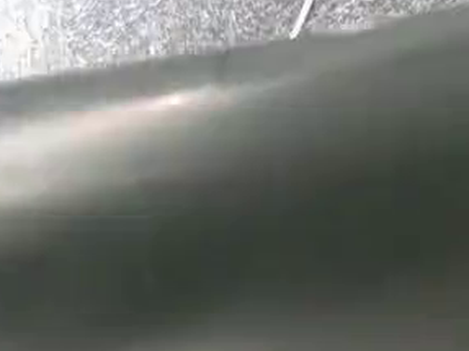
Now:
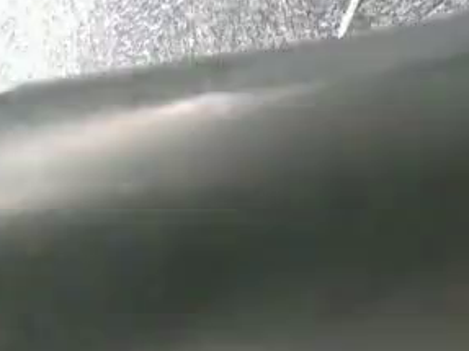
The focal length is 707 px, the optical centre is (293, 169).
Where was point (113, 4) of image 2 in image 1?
[67, 21]
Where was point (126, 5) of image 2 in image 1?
[80, 23]
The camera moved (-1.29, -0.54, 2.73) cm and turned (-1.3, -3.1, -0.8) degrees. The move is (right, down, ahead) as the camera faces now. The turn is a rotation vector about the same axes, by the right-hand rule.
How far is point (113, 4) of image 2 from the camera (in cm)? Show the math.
In image 1: (67, 21)
Lens distortion: small
With the camera's turn undone = (67, 21) rotated by (1.3, 3.1, 0.8) degrees = (110, 4)
Shift in x = 110 - 113 = -3 px, too small to triangulate
Estimated depth ≈ 126.7 cm
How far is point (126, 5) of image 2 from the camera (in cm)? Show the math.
In image 1: (80, 23)
Lens distortion: small
With the camera's turn undone = (80, 23) rotated by (1.3, 3.1, 0.8) degrees = (122, 6)
Shift in x = 122 - 126 = -4 px, too small to triangulate
Estimated depth ≈ 123.6 cm
